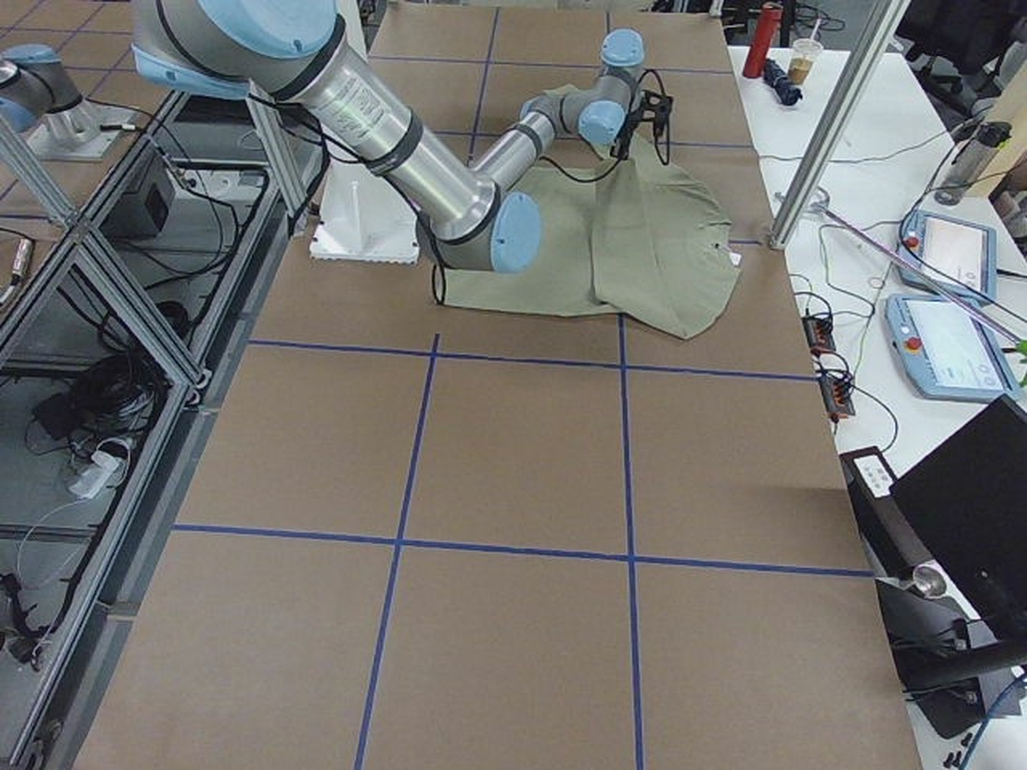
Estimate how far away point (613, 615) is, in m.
0.95
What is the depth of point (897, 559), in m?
1.06
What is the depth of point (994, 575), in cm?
86.5
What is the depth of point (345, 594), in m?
0.97
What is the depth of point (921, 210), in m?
1.65
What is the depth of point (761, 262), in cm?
141.1
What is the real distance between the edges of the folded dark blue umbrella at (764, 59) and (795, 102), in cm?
23.6
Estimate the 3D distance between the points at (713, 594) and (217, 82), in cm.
99.8
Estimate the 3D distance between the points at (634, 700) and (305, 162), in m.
1.26
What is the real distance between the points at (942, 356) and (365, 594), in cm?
135.3
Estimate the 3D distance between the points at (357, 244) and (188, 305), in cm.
123.2
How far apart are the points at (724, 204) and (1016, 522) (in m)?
0.98
